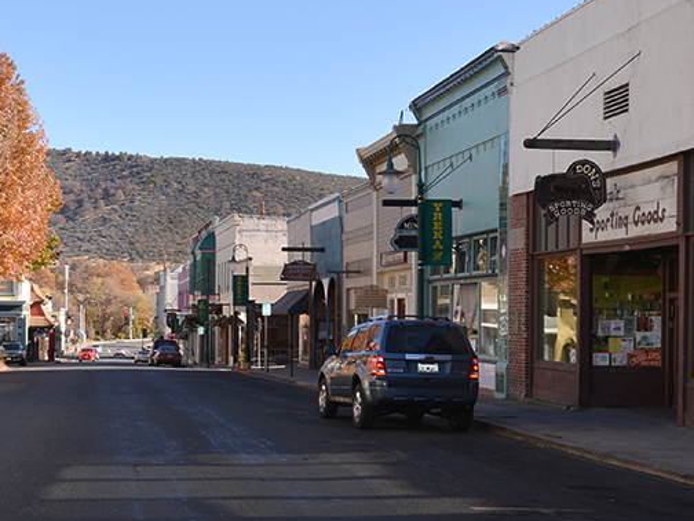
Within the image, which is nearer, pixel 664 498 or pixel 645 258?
pixel 664 498

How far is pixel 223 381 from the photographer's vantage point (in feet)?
149

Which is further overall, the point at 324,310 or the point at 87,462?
the point at 324,310

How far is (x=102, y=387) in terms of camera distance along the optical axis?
119 feet

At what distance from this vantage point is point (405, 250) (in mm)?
37611

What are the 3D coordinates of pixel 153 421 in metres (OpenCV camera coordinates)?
(-3.19, 2.65, 21.91)

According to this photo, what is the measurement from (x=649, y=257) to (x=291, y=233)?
131ft

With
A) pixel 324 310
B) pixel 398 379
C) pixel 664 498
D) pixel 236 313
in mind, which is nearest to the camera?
pixel 664 498

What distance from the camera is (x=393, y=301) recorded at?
42306mm

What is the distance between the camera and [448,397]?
68.4ft

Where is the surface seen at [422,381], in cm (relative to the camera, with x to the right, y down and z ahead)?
(110, 182, 2080)

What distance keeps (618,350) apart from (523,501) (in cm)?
1345

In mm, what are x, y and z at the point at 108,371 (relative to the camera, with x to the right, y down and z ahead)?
(-10780, 5041, 59671)

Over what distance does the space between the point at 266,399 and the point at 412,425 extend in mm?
8936

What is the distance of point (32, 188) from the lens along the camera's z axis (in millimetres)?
56161

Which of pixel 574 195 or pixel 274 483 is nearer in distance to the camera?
pixel 274 483

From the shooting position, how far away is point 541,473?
15.6 m

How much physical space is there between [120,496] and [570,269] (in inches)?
624

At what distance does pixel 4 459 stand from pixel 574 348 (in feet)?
45.3

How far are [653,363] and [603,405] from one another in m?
1.22

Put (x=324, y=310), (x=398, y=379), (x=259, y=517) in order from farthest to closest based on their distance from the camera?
1. (x=324, y=310)
2. (x=398, y=379)
3. (x=259, y=517)

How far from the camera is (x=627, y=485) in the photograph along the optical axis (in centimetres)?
1467

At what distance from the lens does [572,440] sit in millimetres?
19187
